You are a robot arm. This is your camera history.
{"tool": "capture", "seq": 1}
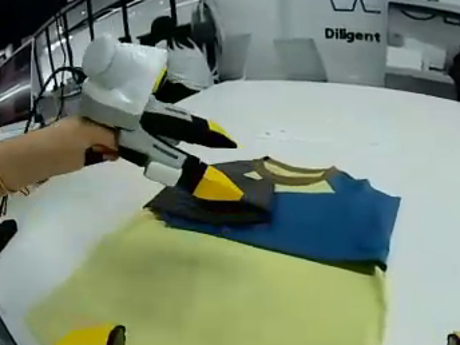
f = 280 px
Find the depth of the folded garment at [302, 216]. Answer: Close to 0.34m.
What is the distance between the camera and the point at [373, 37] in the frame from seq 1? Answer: The point at [373, 37] in the frame from seq 1 sits about 2.14m away.
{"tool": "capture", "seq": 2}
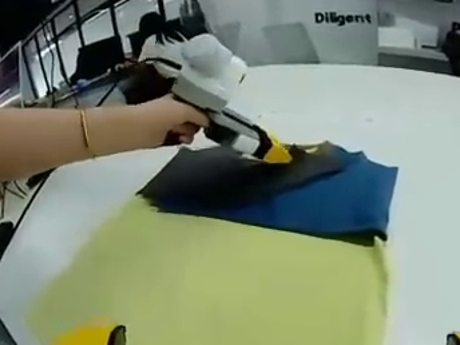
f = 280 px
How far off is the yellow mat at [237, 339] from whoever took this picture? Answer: Estimated at 0.20m.
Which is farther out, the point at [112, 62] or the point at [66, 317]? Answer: The point at [112, 62], by depth.
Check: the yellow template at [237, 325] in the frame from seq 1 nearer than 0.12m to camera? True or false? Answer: False
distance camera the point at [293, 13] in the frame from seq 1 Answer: Maybe 2.37m.
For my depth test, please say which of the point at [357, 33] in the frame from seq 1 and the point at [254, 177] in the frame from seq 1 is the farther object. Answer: The point at [357, 33] in the frame from seq 1 sits farther back.
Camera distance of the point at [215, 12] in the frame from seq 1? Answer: It's about 2.37m away.
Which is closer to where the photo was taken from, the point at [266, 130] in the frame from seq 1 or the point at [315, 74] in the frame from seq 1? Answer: Going with the point at [266, 130] in the frame from seq 1.
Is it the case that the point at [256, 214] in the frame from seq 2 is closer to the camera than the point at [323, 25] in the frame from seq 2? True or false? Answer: True
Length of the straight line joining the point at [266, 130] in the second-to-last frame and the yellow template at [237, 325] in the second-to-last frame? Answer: Somewhere around 0.48m.
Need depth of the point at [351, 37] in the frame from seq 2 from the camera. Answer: It's about 2.24m away.
